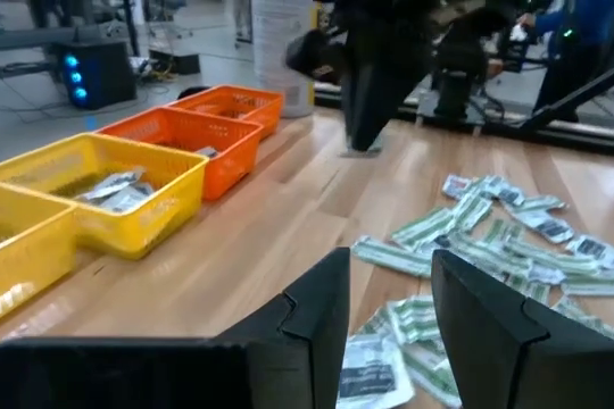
Q1. What distance along the pointing axis separates the jaws from the white packet at 374,386 (m)? A rough figure will do. Number only.
A1. 0.08

Q2. The yellow tray at 60,169 left of the gripper? (yes/no)
A2. Yes.

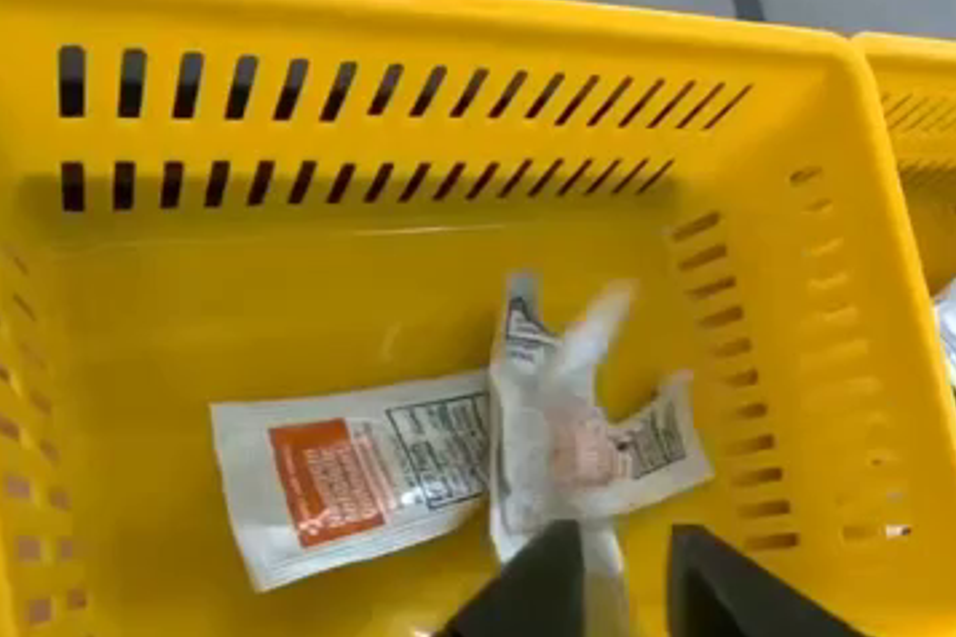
Q3. What distance along the pointing axis separates the jaws from the white printed paper packet at 349,467 (m)? A rough figure will do. Number only.
A3. 0.04

Q4. The white printed paper packet at 349,467 left of the gripper? (yes/no)
A4. Yes.

